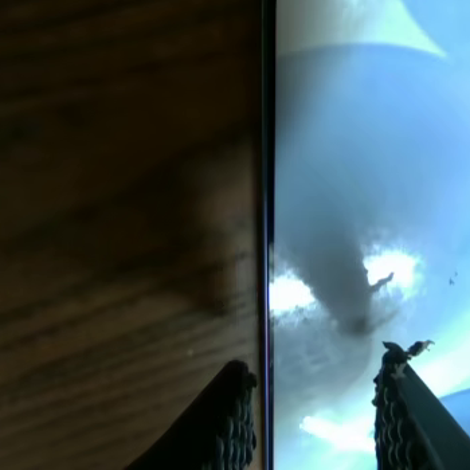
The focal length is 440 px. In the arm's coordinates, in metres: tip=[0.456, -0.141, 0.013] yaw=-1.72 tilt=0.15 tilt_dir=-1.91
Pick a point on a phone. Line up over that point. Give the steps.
Phone: pixel (455, 94)
Spot straight below the gripper: (287, 333)
Gap right in the image ≈ 0.034 m
Gap up in the image ≈ 0.059 m
Image right, in the arm's axes = (cos(yaw), sin(yaw)) = (cos(-1.72), sin(-1.72)) = (-0.149, -0.989)
Image up, in the arm's axes = (-sin(yaw), cos(yaw)) = (0.989, -0.149)
Move = gap right * image right + gap up * image up = 0.034 * (-0.149, -0.989) + 0.059 * (0.989, -0.149) = (0.053, -0.042) m
Goal = tip + move = (0.456, -0.141) + (0.053, -0.042) = (0.509, -0.183) m
Distance to move = sqrt(0.053^2 + (-0.042)^2) = 0.068 m
Lined up to begin with (within 0.02 m)? 0.068 >= 0.02, so no
